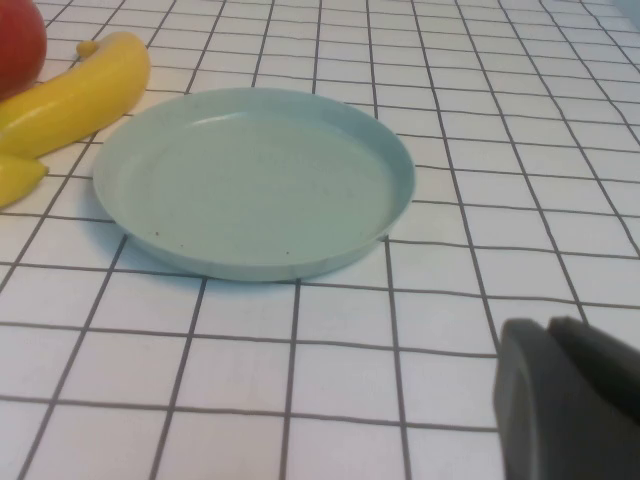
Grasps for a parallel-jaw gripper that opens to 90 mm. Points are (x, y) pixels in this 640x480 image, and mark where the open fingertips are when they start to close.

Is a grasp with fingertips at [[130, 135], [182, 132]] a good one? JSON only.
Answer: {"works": false, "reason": "slips"}

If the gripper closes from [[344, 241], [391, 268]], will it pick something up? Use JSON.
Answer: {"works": true}

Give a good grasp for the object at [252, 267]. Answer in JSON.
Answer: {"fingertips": [[53, 214], [165, 205]]}

